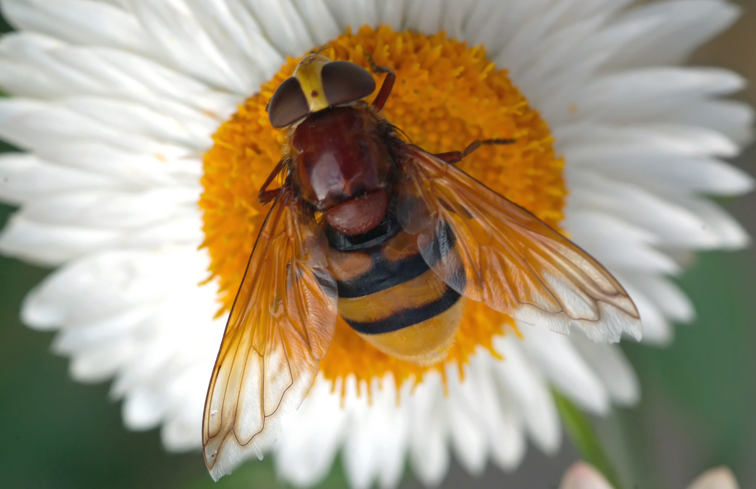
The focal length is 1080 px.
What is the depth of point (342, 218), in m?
0.062
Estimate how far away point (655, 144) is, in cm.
7.0
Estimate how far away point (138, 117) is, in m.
0.071
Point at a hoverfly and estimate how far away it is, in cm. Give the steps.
Location: (378, 256)
Endpoints: (230, 314), (520, 208)
Span in pixels = √((520 − 230)² + (314 − 208)²) = 309 px
Actual span ≈ 1.8 cm
Depth = focal length × actual span ÷ span in pixels = 1080 × 1.8 ÷ 309 = 6.3 cm
